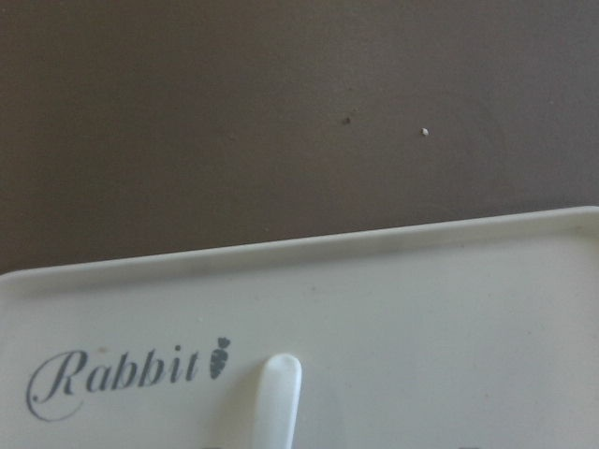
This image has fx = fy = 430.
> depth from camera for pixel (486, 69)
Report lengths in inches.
8.3 inches.
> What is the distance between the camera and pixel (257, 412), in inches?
7.1 inches.
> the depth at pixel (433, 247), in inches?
7.6 inches.
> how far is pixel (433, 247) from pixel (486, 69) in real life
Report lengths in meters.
0.093 meters.
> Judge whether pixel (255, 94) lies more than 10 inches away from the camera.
No.
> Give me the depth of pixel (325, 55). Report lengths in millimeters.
213 millimeters.
